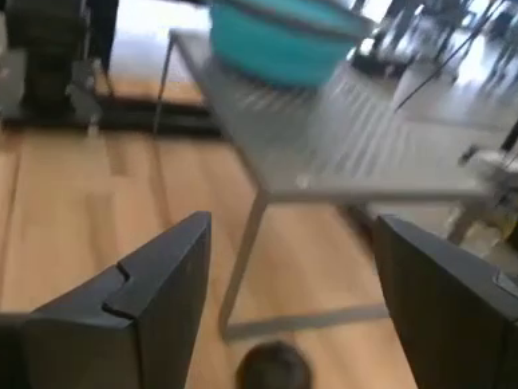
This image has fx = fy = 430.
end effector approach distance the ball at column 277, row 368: 0.131 metres
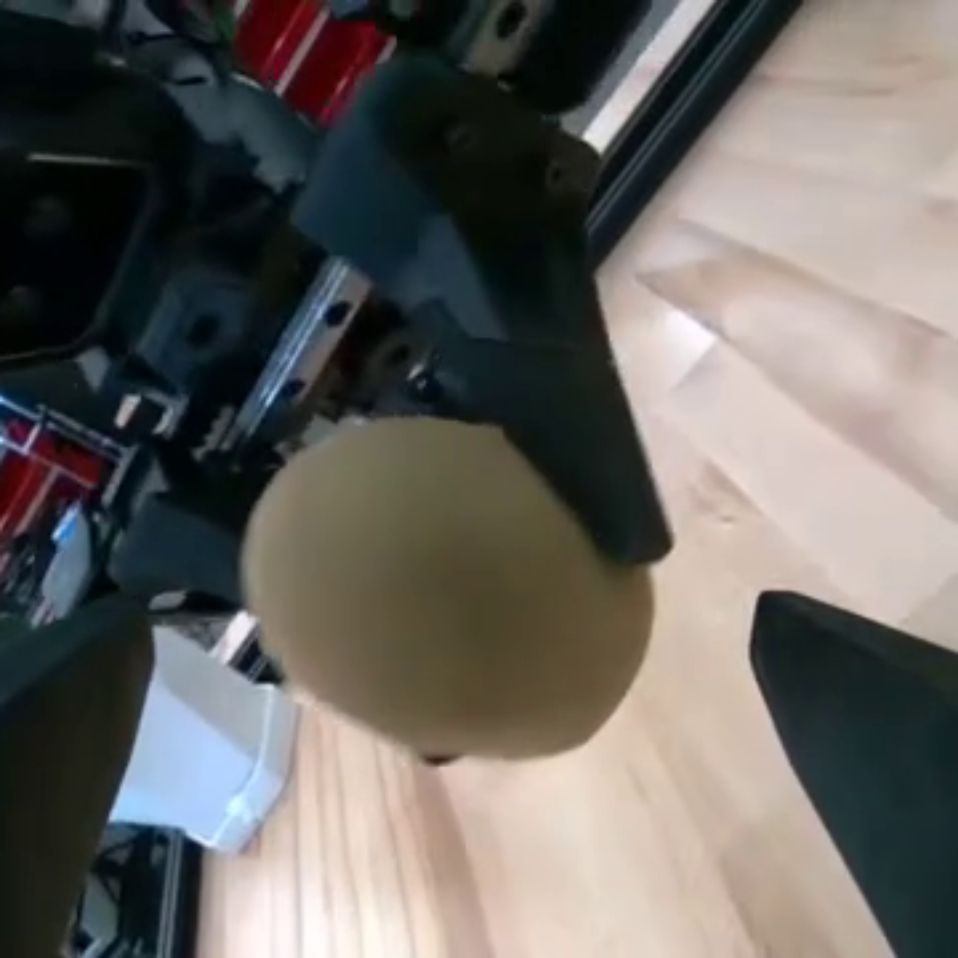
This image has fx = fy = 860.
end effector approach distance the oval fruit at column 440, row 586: 0.009 metres
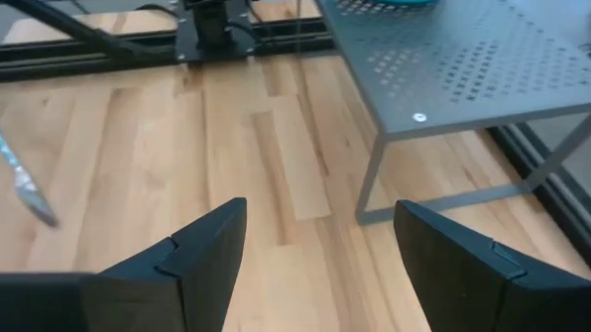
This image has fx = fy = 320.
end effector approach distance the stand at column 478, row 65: 0.203 metres
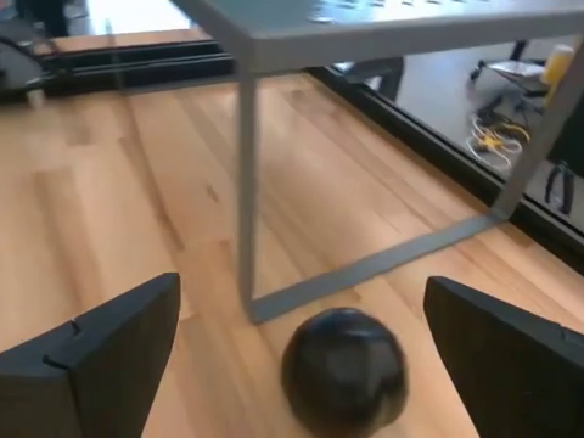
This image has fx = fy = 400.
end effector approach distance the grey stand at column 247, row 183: 0.062 metres
